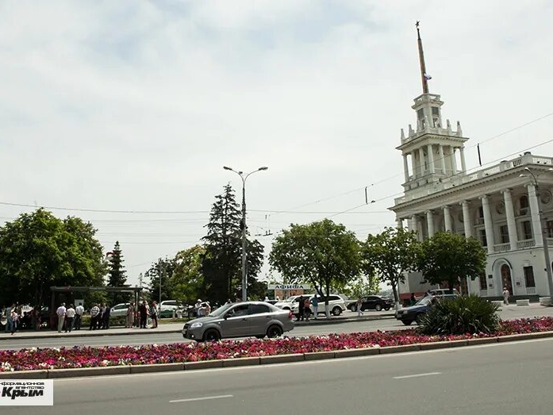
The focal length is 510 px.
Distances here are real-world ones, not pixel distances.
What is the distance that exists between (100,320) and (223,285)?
22.7 m

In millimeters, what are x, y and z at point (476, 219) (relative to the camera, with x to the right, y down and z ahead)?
(25477, 1522, 64792)

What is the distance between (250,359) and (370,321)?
2204 centimetres

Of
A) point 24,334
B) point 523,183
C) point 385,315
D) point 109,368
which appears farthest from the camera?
point 523,183

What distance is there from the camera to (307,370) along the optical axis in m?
11.1

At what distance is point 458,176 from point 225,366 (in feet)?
198

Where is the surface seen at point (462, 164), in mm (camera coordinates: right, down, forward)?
(27426, -6322, 75143)

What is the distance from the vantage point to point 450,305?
1660 centimetres

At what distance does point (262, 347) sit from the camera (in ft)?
45.7

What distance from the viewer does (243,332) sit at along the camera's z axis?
19080 mm

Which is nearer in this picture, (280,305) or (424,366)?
(424,366)

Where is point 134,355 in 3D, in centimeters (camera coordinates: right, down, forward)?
(-358, 372, 1294)

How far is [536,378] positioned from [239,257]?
4811 cm

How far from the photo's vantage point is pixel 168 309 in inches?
2168

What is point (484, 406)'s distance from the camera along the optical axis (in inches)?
271

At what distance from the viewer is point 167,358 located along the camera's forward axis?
1216cm

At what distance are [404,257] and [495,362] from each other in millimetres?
31908

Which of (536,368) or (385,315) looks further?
(385,315)

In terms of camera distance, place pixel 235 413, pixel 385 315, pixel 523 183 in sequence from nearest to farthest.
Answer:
pixel 235 413, pixel 385 315, pixel 523 183

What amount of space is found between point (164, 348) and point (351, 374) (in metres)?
5.97

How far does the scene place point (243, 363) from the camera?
1232cm

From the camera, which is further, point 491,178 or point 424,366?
point 491,178

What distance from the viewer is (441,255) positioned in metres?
46.5
